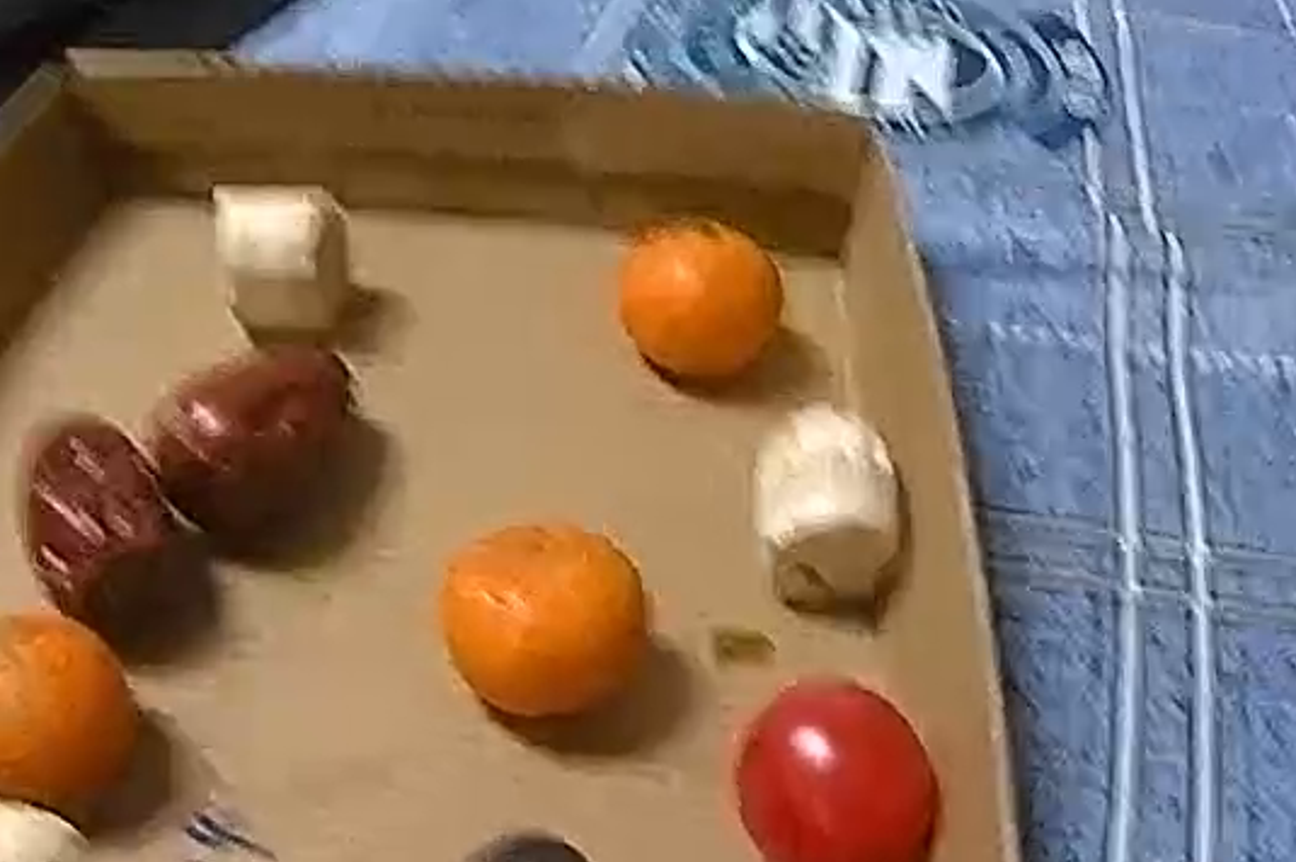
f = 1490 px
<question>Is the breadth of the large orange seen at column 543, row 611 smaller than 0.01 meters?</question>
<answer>No</answer>
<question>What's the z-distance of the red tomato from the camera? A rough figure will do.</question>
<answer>0.21 meters</answer>
